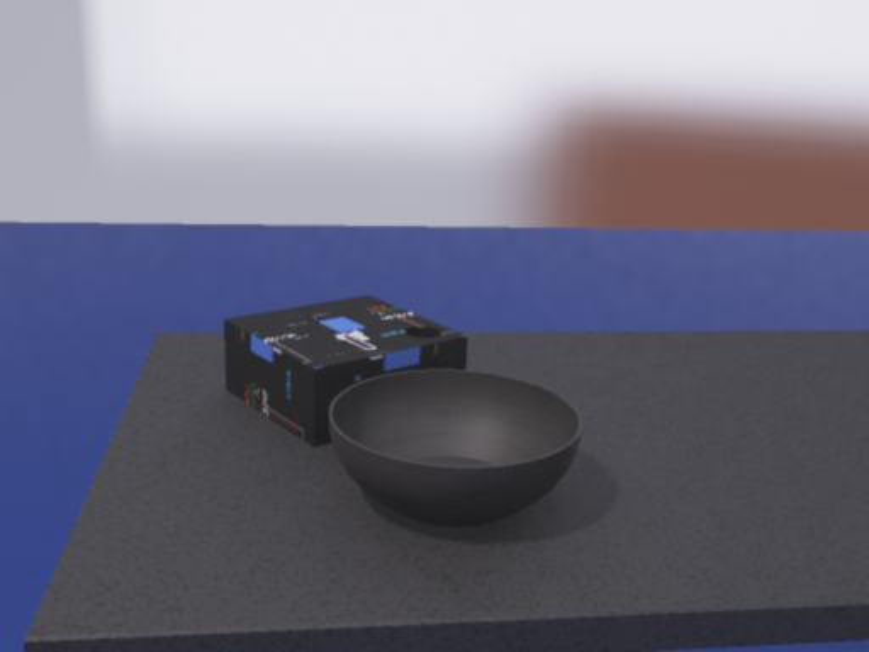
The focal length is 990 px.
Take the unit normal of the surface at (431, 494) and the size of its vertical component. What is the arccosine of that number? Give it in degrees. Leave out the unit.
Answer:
70
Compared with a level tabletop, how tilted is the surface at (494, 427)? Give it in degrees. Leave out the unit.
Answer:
53
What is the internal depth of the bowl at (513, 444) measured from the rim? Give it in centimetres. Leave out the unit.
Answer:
6.0
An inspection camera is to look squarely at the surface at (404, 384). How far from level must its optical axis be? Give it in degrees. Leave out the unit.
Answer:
6
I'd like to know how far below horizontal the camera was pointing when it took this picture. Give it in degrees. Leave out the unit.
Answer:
17
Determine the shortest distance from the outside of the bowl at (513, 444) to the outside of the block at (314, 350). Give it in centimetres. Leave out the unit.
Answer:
3.6
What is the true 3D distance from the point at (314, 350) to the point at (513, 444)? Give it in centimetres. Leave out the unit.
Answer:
18.4
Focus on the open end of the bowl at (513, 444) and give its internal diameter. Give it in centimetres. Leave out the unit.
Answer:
17.9
